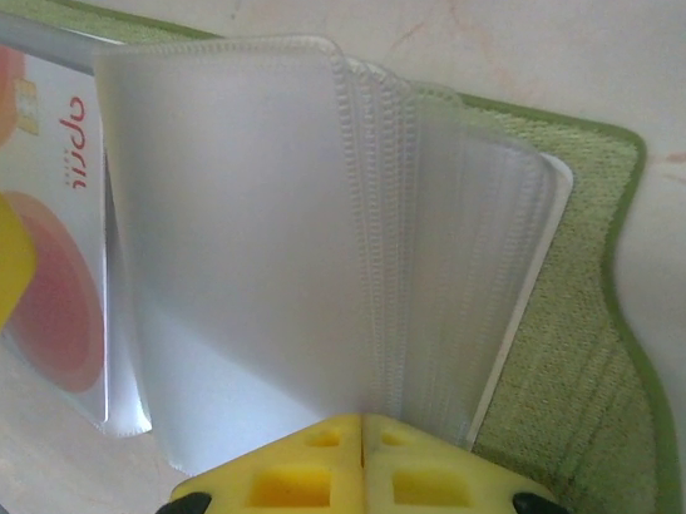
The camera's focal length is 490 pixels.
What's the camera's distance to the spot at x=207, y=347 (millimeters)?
109
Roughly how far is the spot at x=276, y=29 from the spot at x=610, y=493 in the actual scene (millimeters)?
96
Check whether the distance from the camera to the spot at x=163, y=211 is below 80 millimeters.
No
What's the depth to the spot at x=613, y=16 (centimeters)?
6.1
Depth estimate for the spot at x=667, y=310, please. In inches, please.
2.6
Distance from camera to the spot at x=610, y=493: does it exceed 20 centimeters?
No
